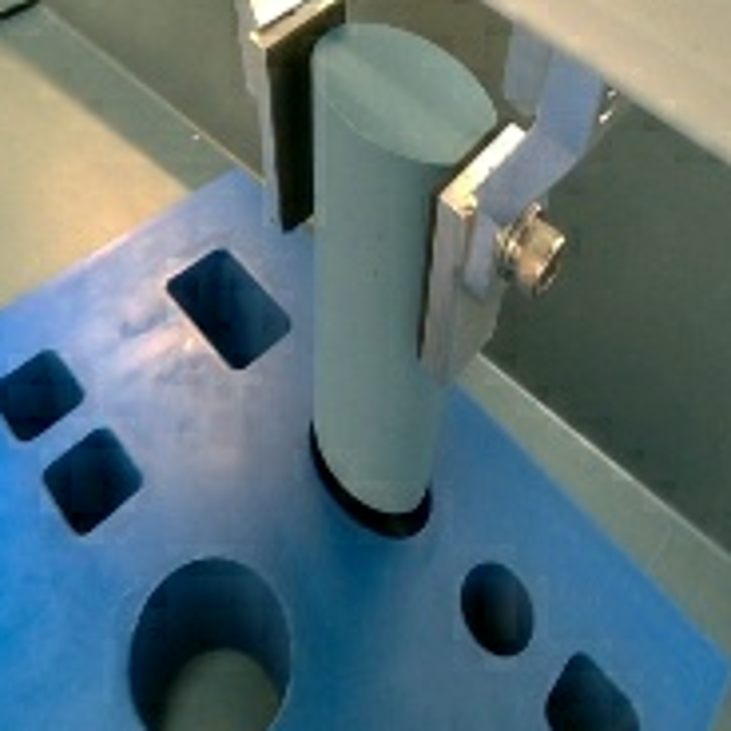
* **the spot at pixel <156, 192>/the spot at pixel <689, 89> farther from lens:** The spot at pixel <156, 192>.
* **depth at the spot at pixel <438, 141>:** 11.9 centimetres.
* **the spot at pixel <387, 542> camera depth:** 18.9 centimetres.
* **farther object (the spot at pixel <295, 490> | the spot at pixel <37, 717>):** The spot at pixel <295, 490>.
* **measured depth of the spot at pixel <713, 280>:** 24.6 centimetres.
* **the spot at pixel <37, 717>–the spot at pixel <387, 542> distance:** 10.0 centimetres.
